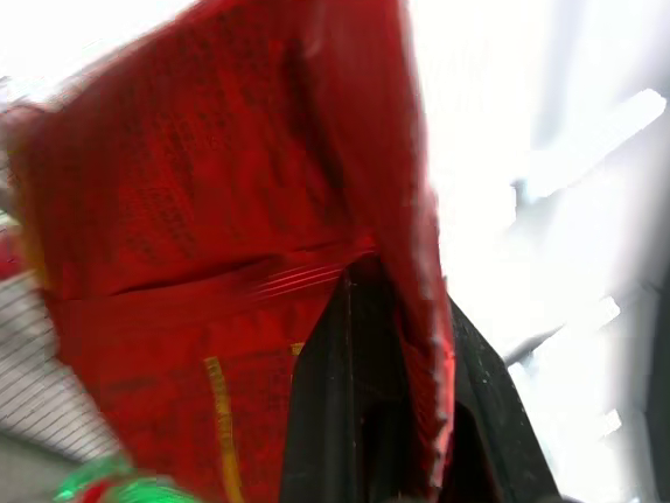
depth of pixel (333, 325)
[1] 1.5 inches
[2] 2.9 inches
2
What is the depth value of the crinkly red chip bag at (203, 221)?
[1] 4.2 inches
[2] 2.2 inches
1
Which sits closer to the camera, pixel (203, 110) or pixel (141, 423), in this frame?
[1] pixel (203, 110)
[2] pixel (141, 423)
1
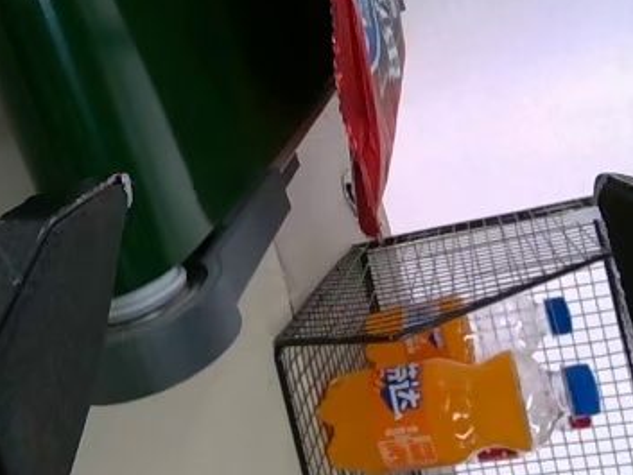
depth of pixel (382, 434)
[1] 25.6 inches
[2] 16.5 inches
2
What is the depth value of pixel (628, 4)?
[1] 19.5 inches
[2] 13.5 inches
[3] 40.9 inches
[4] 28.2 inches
4
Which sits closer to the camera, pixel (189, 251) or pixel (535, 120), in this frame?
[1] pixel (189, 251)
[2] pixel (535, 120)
1
